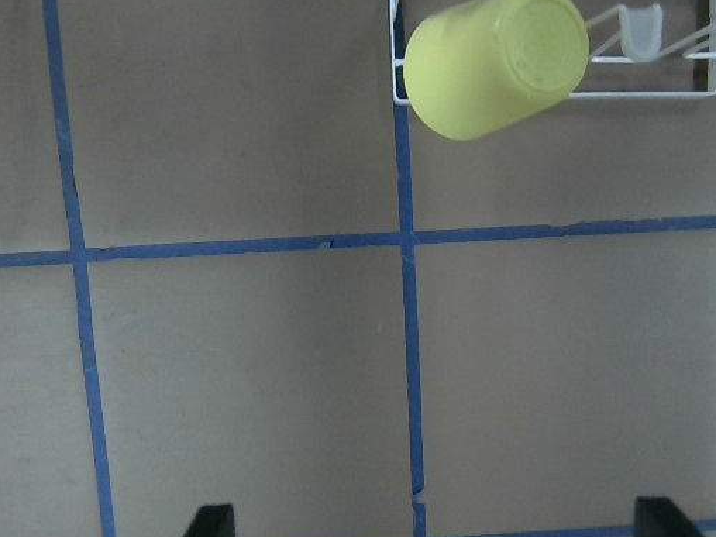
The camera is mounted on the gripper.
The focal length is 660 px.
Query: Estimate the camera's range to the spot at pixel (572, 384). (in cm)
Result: around 48.8 cm
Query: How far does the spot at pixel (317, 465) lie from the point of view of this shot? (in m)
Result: around 0.497 m
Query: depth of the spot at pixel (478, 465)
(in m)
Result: around 0.496 m
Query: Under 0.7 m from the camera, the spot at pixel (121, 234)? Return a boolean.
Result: true
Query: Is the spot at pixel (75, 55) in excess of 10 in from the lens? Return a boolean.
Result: true
